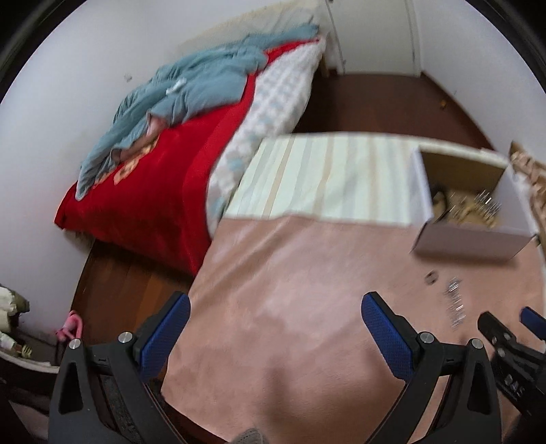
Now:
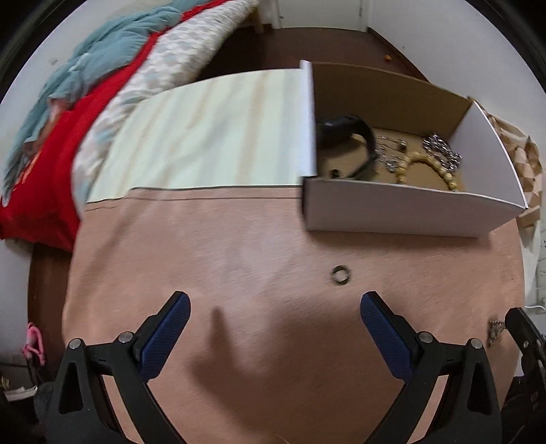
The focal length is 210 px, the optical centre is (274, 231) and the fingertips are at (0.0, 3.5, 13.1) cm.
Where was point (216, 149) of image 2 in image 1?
[351, 196]
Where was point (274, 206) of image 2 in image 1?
[394, 237]
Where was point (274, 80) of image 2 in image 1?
[380, 147]
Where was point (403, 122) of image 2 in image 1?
[465, 183]
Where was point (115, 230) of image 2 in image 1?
[270, 241]
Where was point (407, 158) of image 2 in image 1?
[466, 209]
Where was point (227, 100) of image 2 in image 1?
[350, 158]
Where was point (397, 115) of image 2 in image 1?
[461, 180]
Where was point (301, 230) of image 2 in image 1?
[409, 251]
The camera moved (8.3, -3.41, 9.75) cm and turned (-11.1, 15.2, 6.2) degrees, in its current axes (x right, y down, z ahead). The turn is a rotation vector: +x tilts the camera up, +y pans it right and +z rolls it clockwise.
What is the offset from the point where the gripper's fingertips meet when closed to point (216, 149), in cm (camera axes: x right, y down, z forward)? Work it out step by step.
In image 1: (351, 196)
Lens distortion: too large to triangulate
Estimated depth ≈ 19.0 cm
Right of the camera ≈ -5.7 cm
Down from the camera ≈ -8.1 cm
Offset = (right, down, depth) - fingertips = (-5.7, -8.1, 19.0) - (0.0, 3.5, 13.1) = (-5.7, -11.6, 5.9) cm
Between the fingers? no
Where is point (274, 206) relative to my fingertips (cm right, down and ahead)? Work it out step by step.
In image 1: (394, 237)
Lens distortion: too large to triangulate
Estimated depth ≈ 16.3 cm
Right of the camera = (x - centre x) · depth / focal length = (274 - 274) · 16.3 / 210 = 0.0 cm
Down from the camera = (y - centre y) · depth / focal length = (206 - 231) · 16.3 / 210 = -1.9 cm
Offset = (right, down, depth) - fingertips = (0.0, -1.9, 16.3) - (0.0, 3.5, 13.1) = (0.0, -5.4, 3.2) cm
Between the fingers? no
